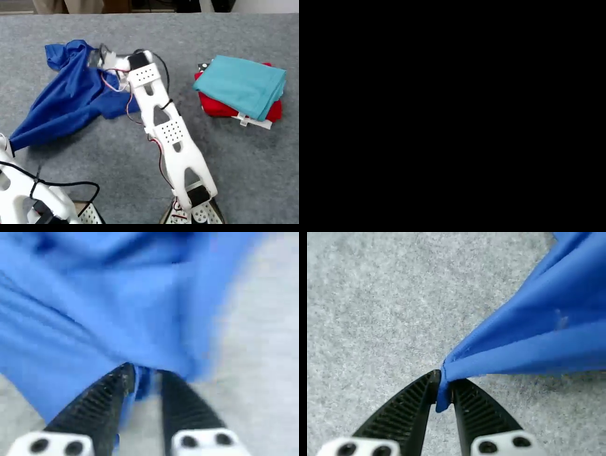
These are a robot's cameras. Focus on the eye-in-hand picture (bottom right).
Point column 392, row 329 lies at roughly 20 cm from the camera.
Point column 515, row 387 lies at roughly 17 cm from the camera.
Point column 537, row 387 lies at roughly 17 cm from the camera.
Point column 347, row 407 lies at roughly 22 cm from the camera.
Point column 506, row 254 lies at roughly 17 cm from the camera.
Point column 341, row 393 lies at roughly 22 cm from the camera.
